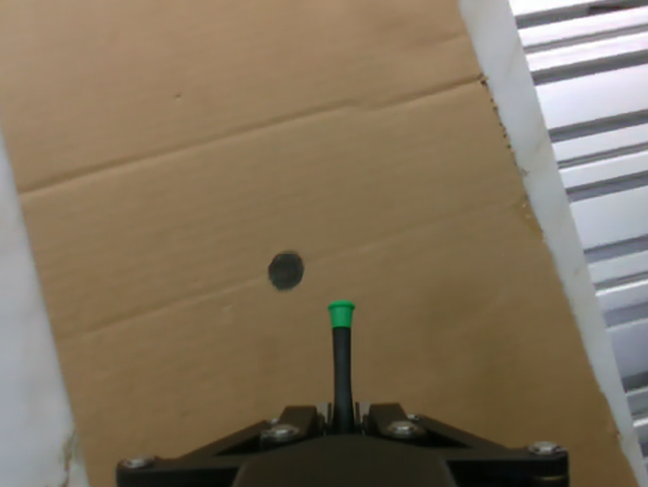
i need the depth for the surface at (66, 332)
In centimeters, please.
Roughly 36.2 centimeters
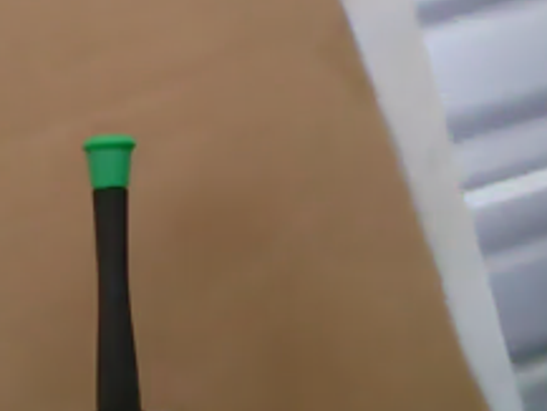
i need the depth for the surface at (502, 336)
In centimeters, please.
Roughly 40.3 centimeters
